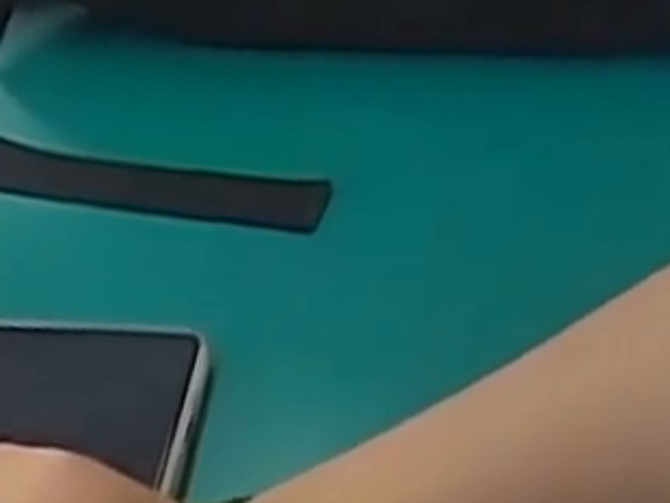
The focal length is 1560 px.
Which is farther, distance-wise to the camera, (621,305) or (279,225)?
(279,225)

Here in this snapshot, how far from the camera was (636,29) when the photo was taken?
58.9 cm

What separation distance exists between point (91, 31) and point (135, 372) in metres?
0.192

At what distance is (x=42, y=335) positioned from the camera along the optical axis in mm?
492

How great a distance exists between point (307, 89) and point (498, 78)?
74 mm

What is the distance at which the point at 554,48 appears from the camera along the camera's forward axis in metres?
0.598

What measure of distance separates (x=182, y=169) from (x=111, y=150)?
0.096 ft

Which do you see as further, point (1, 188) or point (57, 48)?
point (57, 48)

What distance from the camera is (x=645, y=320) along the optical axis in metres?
0.408

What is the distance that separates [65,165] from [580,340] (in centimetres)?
23.7

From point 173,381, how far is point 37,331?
0.150 ft

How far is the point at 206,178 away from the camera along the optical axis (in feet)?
1.841

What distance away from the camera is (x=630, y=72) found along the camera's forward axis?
584 millimetres

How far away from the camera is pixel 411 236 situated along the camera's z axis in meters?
0.549

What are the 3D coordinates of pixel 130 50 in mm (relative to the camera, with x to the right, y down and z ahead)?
(-83, -82, 632)

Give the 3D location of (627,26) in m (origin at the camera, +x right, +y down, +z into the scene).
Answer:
(0.111, -0.085, 0.589)

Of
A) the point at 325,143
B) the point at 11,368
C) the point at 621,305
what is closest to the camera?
the point at 621,305

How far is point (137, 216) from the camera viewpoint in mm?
541

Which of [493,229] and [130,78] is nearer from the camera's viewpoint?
[493,229]

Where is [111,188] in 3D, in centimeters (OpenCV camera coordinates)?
(-8.1, -2.3, 56.4)

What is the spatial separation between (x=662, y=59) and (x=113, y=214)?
0.712 feet

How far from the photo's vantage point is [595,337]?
0.403m

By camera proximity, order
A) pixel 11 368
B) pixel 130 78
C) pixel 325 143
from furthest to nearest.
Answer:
pixel 130 78
pixel 325 143
pixel 11 368
